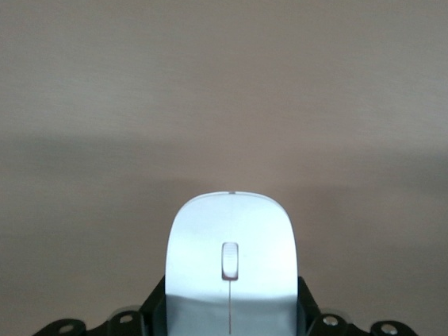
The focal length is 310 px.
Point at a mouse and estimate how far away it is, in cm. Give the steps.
Pixel: (231, 282)
Endpoints: (165, 281), (296, 281)
Span in pixels = 296 - 165 = 131 px
Actual span ≈ 5.6 cm
Depth = focal length · actual span / span in pixels = 310 · 5.6 / 131 = 13.3 cm
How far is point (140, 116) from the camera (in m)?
0.232
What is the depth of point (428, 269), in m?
0.239
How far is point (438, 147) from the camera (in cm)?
22.4
